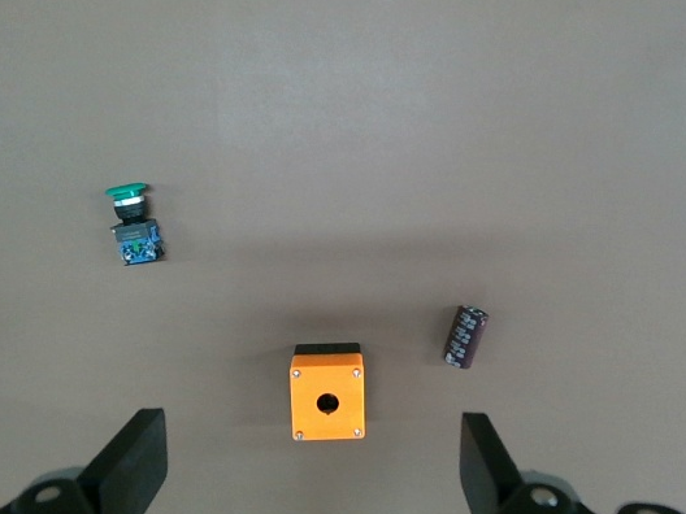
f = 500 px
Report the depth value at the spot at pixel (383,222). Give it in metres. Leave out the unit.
0.527
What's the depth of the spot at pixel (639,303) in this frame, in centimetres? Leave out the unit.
55.0
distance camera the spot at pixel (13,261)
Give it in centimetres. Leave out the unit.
53.0
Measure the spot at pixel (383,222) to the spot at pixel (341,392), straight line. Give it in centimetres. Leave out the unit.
17.8
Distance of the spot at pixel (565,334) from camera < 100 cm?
Yes
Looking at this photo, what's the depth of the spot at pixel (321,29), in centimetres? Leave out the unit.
48.7
